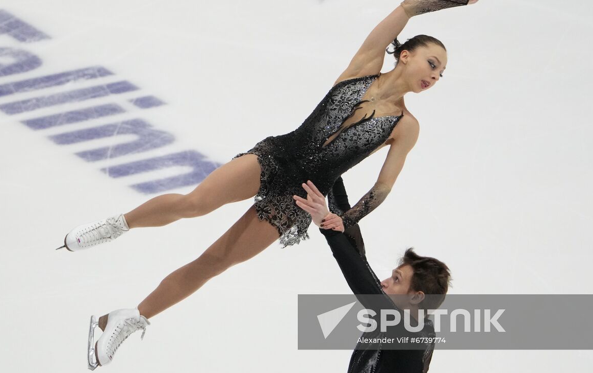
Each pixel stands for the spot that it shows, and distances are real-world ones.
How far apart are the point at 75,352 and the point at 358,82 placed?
194 centimetres

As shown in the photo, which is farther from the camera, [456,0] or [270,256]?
[270,256]

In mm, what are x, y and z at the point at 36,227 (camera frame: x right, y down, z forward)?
(-1464, 229, 9748)

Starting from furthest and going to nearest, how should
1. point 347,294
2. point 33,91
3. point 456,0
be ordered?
point 33,91 → point 347,294 → point 456,0

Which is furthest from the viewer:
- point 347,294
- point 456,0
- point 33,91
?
point 33,91

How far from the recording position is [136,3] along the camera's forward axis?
1330 cm

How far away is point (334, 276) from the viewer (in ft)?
31.1

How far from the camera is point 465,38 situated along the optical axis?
42.4 feet

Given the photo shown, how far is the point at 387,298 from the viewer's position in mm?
6919

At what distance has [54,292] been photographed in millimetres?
9018

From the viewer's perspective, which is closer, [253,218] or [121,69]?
[253,218]

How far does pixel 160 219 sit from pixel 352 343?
5.29 ft

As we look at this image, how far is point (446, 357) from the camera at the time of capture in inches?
346

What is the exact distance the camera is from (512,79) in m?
12.3

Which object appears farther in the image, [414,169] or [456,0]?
[414,169]

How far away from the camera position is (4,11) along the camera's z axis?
1319 centimetres

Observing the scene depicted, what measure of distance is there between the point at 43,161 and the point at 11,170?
0.85ft

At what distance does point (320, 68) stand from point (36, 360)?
4.59 meters

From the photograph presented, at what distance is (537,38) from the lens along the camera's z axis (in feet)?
42.5

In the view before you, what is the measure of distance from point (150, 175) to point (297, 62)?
7.10 feet

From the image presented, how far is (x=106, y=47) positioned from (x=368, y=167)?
262cm

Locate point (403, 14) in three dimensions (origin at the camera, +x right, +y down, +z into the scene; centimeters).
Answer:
(48, -78, 783)

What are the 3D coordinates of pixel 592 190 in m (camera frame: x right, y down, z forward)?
(1.81, 0.03, 10.64)
